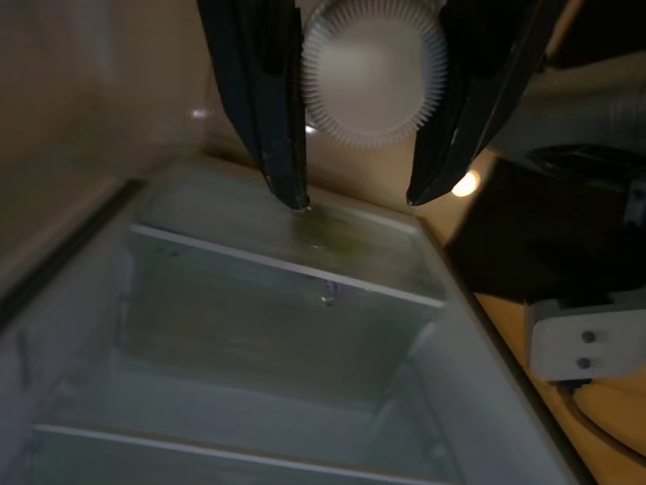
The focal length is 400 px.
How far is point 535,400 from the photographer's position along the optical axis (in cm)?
41.1

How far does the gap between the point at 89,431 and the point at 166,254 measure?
0.27 m

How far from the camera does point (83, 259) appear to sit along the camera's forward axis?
35.7cm

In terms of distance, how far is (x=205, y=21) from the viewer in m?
0.07

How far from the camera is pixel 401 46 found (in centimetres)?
7.6

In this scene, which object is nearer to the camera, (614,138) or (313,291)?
(614,138)

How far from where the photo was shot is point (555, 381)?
0.675ft

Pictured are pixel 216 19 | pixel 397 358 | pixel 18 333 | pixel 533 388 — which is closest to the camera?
pixel 216 19

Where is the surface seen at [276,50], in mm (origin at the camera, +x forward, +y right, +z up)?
(70, -8, 36)

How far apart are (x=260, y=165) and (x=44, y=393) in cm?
37.6

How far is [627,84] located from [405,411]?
0.49 meters

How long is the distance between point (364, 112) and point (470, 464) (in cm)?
48.2

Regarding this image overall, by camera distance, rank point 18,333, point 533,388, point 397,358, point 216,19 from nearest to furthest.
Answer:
point 216,19 < point 18,333 < point 533,388 < point 397,358

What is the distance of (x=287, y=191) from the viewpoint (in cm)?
9.5

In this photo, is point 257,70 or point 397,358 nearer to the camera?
point 257,70

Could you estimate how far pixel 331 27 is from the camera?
7.5 cm

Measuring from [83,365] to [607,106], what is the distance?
533 mm

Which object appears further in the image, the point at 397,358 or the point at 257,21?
the point at 397,358

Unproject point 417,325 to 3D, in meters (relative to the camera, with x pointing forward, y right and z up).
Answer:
(0.614, 0.145, -0.111)

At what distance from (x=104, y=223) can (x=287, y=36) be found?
0.39 meters

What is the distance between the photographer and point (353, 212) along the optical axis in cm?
71.4

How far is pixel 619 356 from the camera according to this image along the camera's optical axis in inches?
7.64

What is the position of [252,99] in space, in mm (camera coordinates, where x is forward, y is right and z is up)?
(74, -13, 29)
